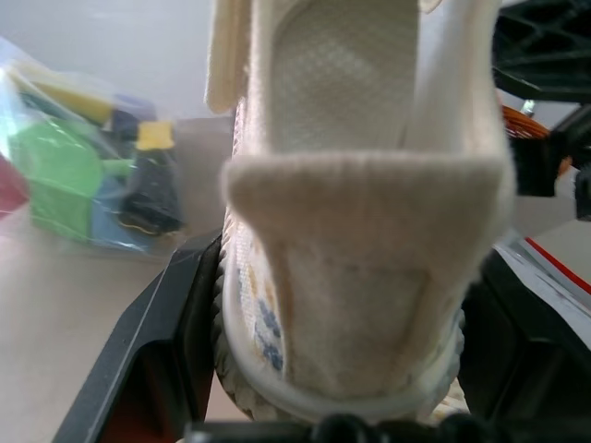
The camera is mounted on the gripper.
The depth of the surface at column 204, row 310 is 2.7 in.
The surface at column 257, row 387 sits 2.4 in from the camera.
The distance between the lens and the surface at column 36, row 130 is 8.0 in.
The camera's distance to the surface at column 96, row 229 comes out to 7.9 in.
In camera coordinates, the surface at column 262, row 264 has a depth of 2.1 in.
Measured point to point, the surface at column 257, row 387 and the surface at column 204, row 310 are 0.7 in apart.
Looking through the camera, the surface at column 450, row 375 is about 2.6 in away.
